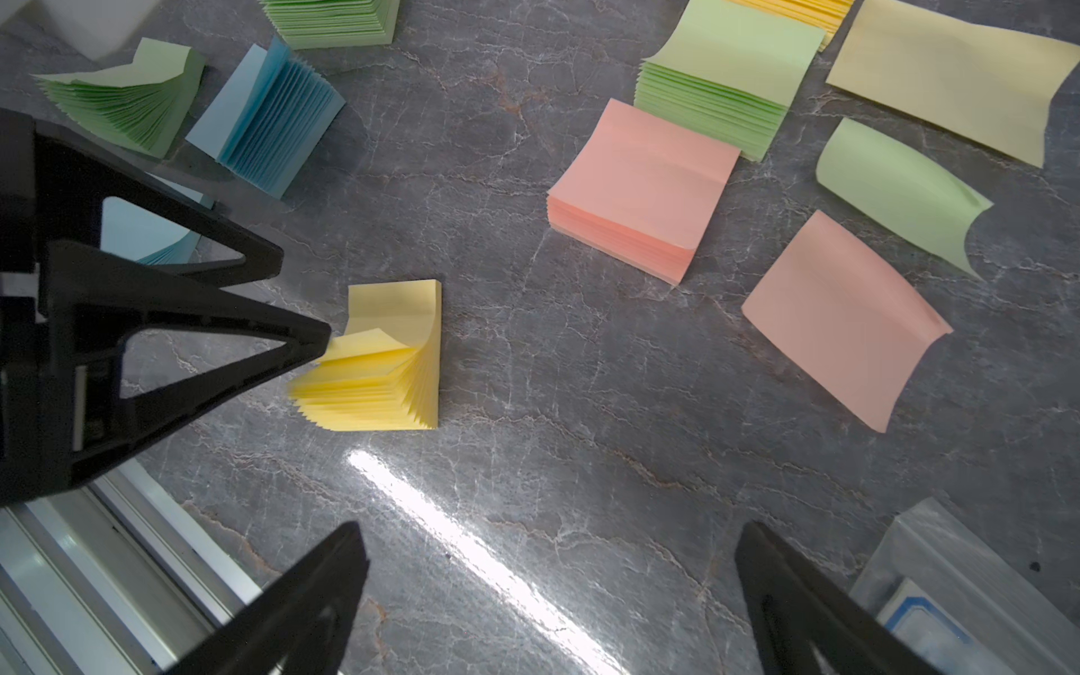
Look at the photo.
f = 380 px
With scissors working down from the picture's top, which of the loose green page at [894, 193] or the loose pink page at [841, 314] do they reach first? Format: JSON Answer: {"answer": "the loose green page"}
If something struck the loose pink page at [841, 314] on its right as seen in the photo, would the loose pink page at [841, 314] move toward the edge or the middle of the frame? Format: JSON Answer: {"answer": "the middle"}
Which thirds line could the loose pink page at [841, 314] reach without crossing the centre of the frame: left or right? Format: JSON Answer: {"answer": "right"}
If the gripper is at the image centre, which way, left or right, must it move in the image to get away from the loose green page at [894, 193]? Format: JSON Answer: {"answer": "left"}
